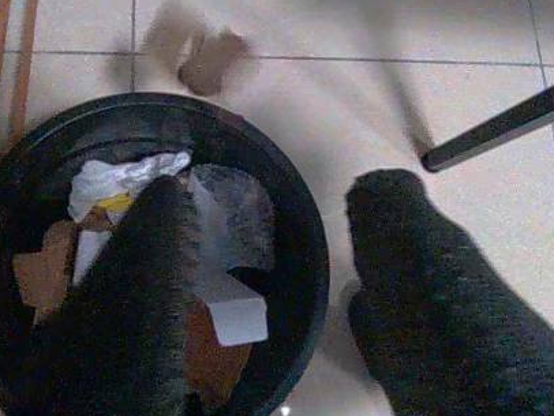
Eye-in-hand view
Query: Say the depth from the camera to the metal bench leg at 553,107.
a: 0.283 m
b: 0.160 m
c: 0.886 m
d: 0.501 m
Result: d
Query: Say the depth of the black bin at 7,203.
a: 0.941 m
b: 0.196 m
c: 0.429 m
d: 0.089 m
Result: c
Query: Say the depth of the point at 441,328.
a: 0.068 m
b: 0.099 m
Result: a
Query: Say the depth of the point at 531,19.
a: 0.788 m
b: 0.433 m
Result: a
